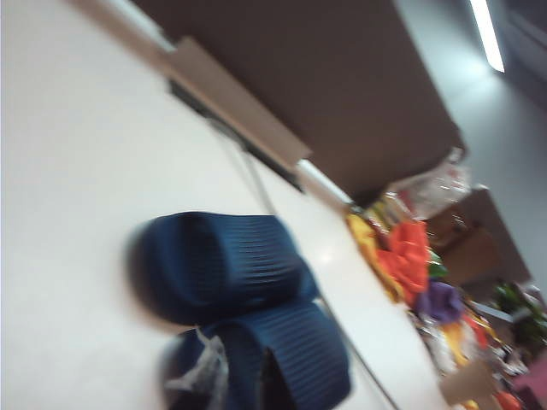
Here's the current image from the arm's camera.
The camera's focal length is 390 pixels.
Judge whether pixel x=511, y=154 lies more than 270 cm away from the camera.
yes
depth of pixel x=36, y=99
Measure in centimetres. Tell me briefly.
Somewhere near 33.7 cm.
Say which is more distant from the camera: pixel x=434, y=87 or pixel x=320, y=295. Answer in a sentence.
The more distant is pixel x=434, y=87.
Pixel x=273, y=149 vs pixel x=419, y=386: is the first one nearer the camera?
no
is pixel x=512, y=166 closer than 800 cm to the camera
yes
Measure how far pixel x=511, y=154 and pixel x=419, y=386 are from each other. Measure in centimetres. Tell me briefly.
About 484.9 cm, straight-line.
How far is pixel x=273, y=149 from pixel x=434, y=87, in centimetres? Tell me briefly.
About 37.7 cm apart.
